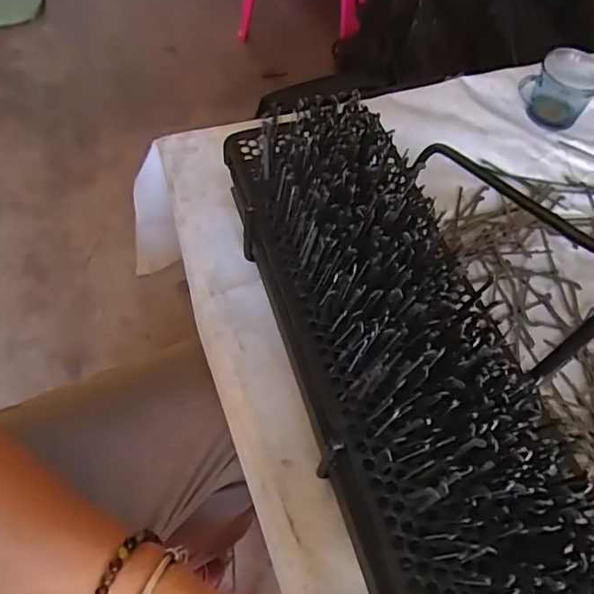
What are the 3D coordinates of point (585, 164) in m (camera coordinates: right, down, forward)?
(0.346, -0.159, 0.620)

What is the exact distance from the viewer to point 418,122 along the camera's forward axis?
0.646 metres

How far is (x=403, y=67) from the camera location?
1064 millimetres

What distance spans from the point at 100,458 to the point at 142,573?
0.728ft

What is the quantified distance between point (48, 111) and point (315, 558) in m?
1.464

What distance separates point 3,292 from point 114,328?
0.936ft

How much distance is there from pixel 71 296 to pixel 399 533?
1.041 meters

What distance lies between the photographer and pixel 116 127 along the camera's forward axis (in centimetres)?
146.6

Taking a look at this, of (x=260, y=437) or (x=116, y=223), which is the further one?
(x=116, y=223)

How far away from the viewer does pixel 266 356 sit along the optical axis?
46.1cm

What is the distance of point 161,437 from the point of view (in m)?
0.480

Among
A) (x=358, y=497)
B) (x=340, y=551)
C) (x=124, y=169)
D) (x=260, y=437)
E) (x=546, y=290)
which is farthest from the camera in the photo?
(x=124, y=169)

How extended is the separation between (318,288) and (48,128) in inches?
53.10

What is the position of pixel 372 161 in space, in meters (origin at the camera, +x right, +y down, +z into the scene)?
(0.061, -0.109, 0.424)

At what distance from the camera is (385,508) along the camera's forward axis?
1.055 ft

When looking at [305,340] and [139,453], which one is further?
[139,453]

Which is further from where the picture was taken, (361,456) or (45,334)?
(45,334)

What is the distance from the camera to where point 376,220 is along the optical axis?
0.385 m

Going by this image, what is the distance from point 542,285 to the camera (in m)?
0.527

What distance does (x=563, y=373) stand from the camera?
1.545ft

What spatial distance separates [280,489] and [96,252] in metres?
1.006

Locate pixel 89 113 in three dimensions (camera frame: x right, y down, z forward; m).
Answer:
(-0.559, -0.497, 1.477)

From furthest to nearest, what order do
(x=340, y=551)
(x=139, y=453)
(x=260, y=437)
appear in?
(x=139, y=453)
(x=260, y=437)
(x=340, y=551)
